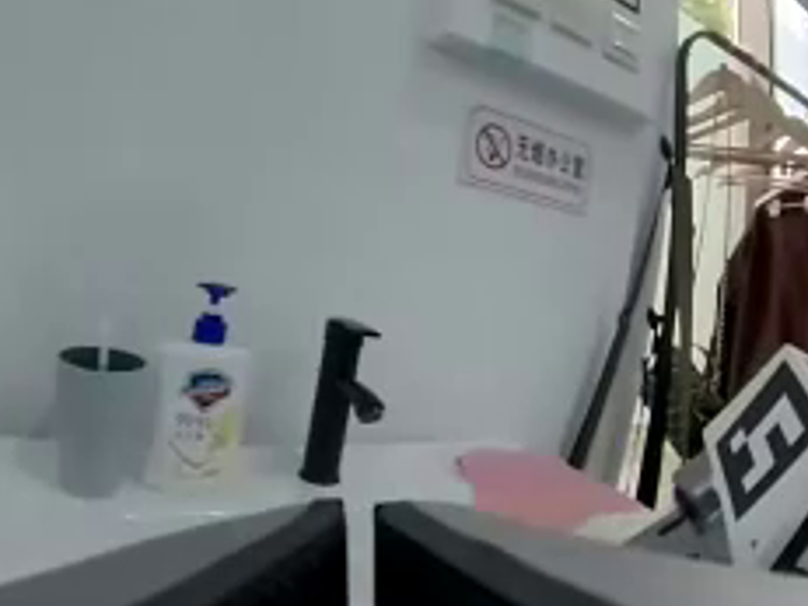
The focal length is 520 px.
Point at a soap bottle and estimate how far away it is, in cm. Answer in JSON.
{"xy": [204, 373], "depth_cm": 46.1}
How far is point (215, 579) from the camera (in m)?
0.069
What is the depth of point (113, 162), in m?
0.543
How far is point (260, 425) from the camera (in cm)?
62.2
